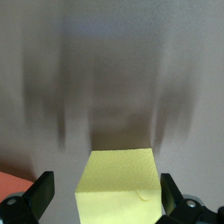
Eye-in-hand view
Determine the left-right offset of the small matte yellow cube @ <120, 187> from the fingertips. I need it in millimetres. right by 11 millimetres
